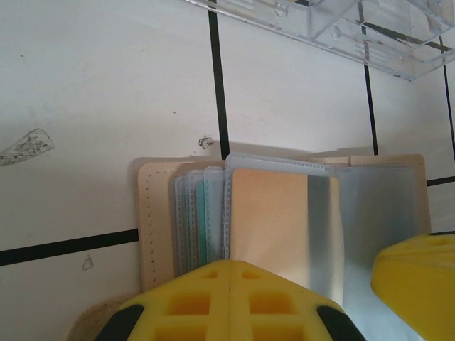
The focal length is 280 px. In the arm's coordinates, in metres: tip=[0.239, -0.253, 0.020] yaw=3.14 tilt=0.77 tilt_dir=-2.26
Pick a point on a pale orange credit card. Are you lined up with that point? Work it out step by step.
Pale orange credit card: pixel (270, 219)
Going straight down, the gripper lands at: (212, 266)
Error right in the picture ~ 0.019 m
Error up in the picture ~ 0.017 m
Picture right, in the arm's axes = (cos(yaw), sin(yaw)) = (cos(3.14), sin(3.14)) = (-1.000, 0.002)
Picture up, in the arm's axes = (-sin(yaw), cos(yaw)) = (-0.002, -1.000)
Move = error right * picture right + error up * picture up = 0.019 * (-1.000, 0.002) + 0.017 * (-0.002, -1.000) = (-0.019, -0.017) m
New position = tip + move = (0.239, -0.253) + (-0.019, -0.017) = (0.220, -0.270) m
Distance to move = sqrt((-0.019)**2 + (-0.017)**2) = 0.025 m
Lined up (within 0.02 m)? 0.025 >= 0.02, so no
